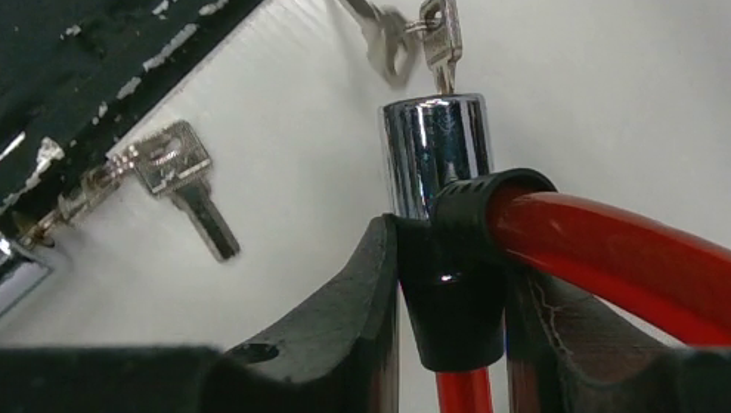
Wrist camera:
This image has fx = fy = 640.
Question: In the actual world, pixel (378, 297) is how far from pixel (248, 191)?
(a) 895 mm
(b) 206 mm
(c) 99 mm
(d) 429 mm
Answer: c

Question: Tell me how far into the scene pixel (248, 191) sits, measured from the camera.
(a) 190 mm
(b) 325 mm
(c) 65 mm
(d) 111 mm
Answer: a

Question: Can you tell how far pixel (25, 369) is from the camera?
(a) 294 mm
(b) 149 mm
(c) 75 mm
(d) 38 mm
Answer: d

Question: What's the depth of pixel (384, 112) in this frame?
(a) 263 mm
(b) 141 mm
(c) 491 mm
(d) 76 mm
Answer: b

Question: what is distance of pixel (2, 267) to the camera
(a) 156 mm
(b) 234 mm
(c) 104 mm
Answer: a

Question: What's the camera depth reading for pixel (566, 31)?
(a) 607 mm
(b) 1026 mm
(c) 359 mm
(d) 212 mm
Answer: d

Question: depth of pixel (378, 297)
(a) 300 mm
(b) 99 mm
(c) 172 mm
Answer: b

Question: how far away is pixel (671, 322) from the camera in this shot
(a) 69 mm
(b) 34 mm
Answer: a

